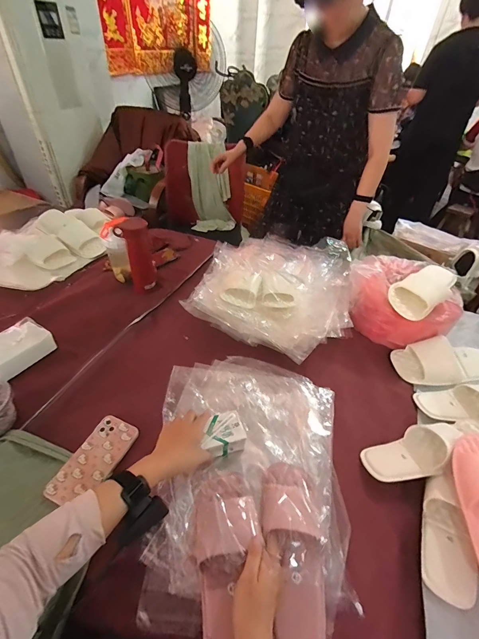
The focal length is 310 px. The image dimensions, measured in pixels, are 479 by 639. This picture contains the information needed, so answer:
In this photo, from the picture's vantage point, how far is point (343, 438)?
623mm

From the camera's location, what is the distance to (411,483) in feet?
1.801

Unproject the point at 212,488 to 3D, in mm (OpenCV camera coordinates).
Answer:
(-44, 274, 498)

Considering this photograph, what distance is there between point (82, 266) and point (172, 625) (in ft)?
3.097

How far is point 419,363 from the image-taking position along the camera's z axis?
0.739 m

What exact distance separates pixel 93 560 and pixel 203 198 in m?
1.597

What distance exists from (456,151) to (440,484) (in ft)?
7.164

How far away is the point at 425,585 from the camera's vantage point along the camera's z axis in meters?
0.450

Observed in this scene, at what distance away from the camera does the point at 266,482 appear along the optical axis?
1.738 ft

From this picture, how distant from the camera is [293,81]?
43.49 inches

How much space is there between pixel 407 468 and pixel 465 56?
2.144 metres

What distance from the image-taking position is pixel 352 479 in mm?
562

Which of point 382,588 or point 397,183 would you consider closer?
point 382,588

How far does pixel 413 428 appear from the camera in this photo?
62.6 cm

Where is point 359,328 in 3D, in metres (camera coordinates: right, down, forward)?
(0.311, 0.023, 0.799)

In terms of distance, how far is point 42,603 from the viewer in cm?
31.5

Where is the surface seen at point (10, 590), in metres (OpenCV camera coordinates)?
(-0.222, 0.262, 0.299)

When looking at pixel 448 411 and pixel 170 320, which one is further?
pixel 170 320

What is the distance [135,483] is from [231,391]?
0.286 m

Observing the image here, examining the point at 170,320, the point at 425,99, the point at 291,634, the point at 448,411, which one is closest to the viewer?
the point at 291,634

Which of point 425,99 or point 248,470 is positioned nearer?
point 248,470

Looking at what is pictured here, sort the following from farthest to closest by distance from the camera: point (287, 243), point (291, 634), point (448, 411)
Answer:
point (287, 243) > point (448, 411) > point (291, 634)

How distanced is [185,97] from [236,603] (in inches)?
88.92
